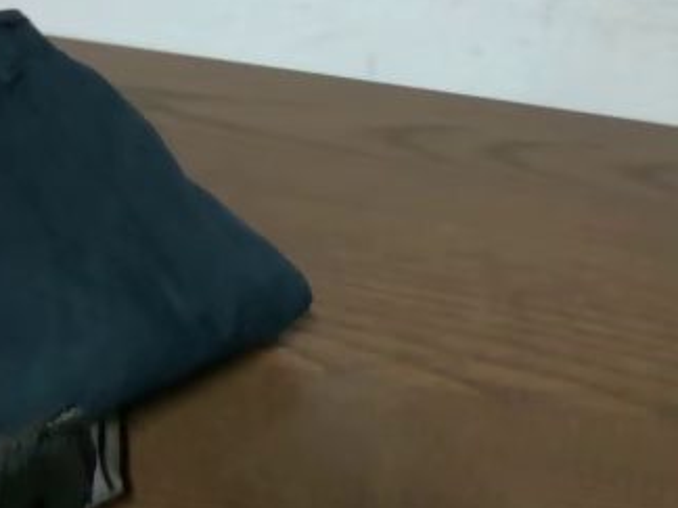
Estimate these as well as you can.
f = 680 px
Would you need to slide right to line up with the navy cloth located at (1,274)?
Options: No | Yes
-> No
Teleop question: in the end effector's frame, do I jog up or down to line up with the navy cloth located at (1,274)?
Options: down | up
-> down
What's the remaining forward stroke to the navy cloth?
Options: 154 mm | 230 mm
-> 154 mm
